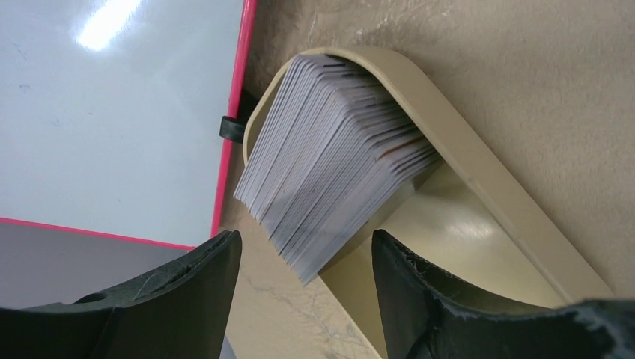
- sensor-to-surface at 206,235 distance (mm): 280
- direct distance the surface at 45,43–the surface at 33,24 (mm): 9
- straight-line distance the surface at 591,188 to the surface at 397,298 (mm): 91
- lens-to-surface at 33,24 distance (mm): 158
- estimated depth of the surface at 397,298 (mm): 97
